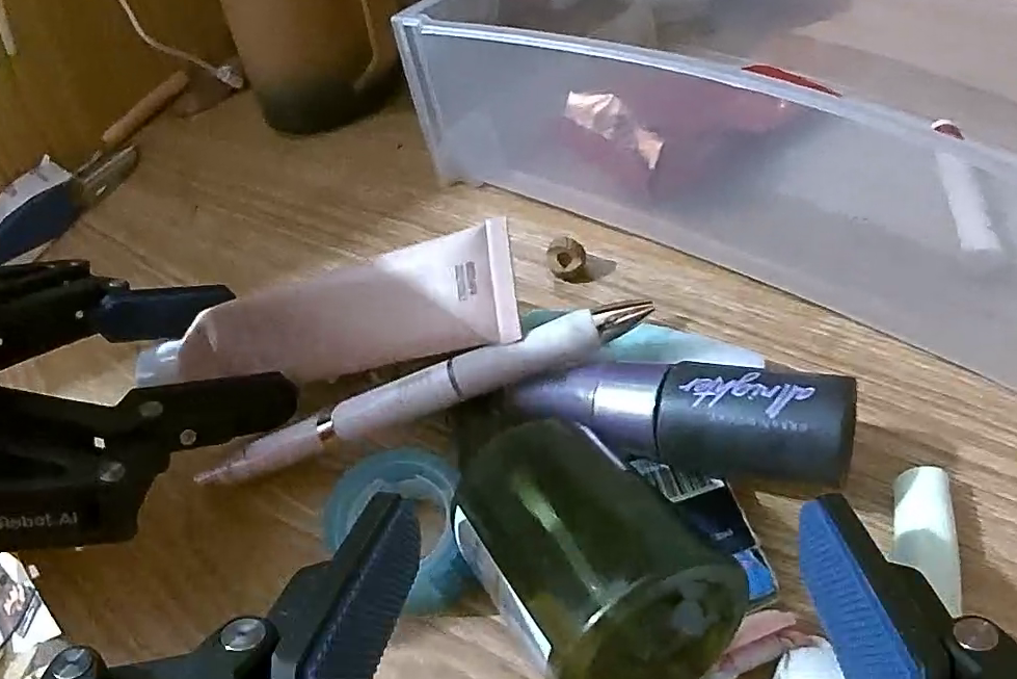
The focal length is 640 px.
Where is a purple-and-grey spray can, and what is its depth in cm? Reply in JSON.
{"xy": [700, 413], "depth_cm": 13.9}
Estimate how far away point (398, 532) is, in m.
0.10
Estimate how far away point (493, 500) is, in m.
0.12
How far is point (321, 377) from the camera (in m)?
0.18
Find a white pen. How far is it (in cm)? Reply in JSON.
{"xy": [451, 387], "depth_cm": 15.9}
